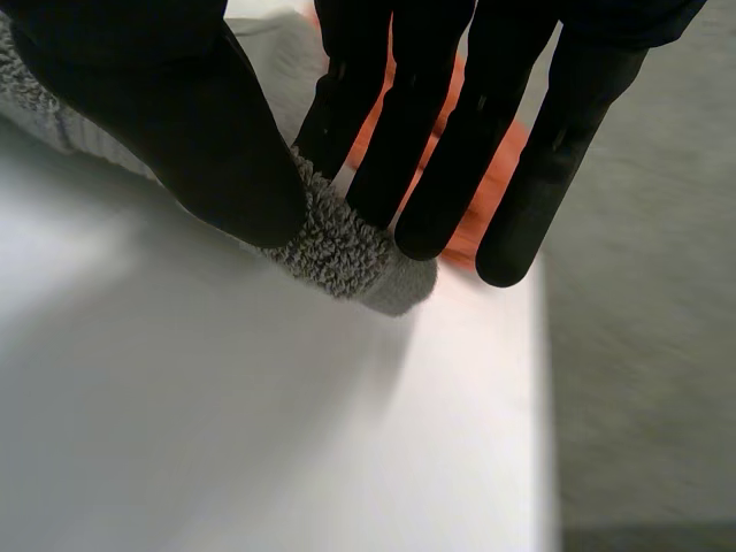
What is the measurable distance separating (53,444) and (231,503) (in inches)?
1.91

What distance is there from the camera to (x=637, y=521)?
1002 millimetres

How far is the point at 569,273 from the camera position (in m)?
0.72

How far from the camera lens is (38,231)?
0.14 m

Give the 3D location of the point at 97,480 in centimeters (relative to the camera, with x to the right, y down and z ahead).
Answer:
(-6.7, 5.2, 11.3)

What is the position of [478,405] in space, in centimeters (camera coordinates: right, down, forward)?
(5.7, 6.6, 22.4)

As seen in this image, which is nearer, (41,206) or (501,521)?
(41,206)

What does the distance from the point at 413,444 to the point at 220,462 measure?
0.08 metres

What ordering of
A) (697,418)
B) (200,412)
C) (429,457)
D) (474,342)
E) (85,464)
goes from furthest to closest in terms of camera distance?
(697,418) → (474,342) → (429,457) → (200,412) → (85,464)

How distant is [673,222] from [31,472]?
74.3 centimetres

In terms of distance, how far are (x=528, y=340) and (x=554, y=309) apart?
521 mm

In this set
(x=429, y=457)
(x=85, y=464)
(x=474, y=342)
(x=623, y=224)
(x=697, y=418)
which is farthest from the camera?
(x=697, y=418)

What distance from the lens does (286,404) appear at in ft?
0.52

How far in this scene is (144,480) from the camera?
0.392ft

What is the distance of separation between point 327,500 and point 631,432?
0.92 metres

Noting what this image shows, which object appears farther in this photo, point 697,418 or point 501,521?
point 697,418

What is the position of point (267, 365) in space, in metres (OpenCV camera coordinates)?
(-0.034, 0.033, 0.161)

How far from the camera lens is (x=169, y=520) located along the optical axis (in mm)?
118

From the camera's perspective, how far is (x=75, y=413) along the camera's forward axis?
0.385 ft

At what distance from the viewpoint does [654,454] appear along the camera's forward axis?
875 millimetres

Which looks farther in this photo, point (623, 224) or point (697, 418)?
point (697, 418)

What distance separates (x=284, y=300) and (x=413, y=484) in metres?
0.09

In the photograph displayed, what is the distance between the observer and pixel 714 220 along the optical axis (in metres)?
0.61
